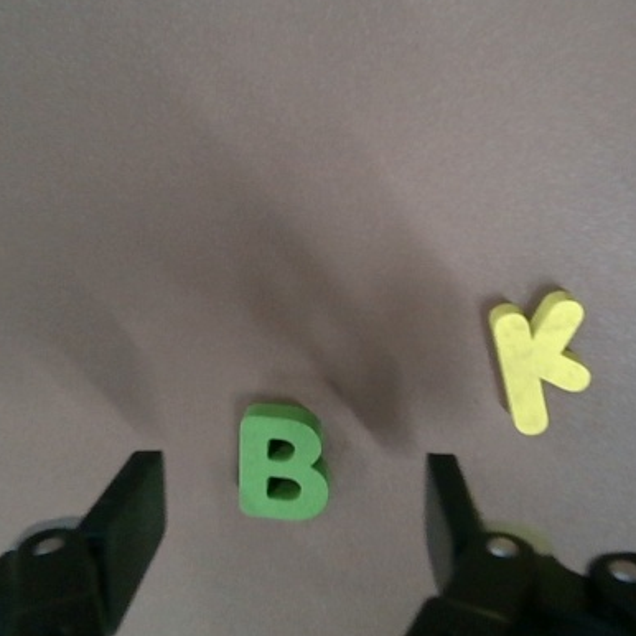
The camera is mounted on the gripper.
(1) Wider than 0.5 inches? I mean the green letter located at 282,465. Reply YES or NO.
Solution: YES
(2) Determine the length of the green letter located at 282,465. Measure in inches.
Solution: Probably 1.3 inches.
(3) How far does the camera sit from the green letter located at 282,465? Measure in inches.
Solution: Looks like 6.8 inches.
